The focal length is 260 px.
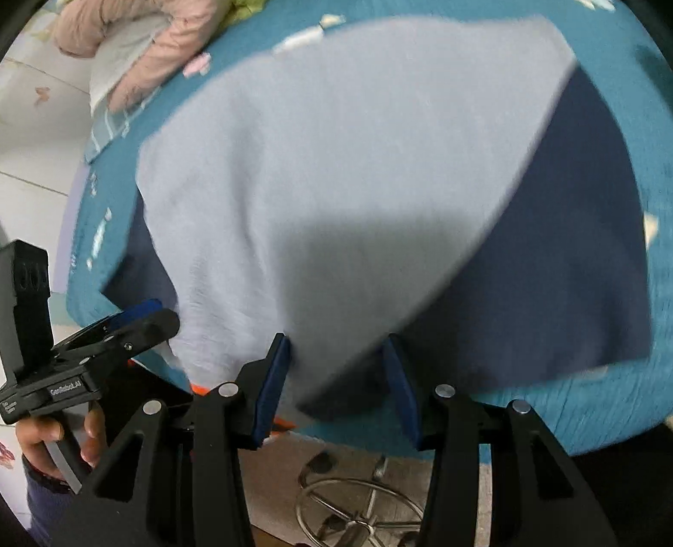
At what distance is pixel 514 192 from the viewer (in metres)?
0.130

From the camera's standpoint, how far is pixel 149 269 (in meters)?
0.270

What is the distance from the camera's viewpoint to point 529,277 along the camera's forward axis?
0.126 meters

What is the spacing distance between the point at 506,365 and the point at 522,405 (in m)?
0.070

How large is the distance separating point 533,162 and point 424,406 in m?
0.160

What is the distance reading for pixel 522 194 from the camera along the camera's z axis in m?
0.129

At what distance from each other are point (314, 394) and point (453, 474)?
0.133 metres

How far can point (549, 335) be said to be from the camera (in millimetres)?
116

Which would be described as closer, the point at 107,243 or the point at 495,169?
the point at 495,169

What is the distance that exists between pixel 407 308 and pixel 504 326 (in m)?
0.060

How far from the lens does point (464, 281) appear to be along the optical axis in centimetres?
13.8

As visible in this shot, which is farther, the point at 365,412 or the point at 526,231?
the point at 365,412

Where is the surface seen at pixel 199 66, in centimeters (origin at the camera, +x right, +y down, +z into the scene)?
(-26.0, -39.7, 33.6)

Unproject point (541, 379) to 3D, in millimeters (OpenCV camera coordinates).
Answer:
(124, 63, 114)

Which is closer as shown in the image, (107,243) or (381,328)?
(381,328)

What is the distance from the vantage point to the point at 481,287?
0.136 meters

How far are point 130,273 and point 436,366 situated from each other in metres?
0.390

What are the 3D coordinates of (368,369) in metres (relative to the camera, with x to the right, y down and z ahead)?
(0.020, 0.059, 0.154)

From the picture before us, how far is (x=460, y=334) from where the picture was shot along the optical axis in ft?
0.446

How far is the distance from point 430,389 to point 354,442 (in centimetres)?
10.3

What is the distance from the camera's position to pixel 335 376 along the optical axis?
0.161 meters
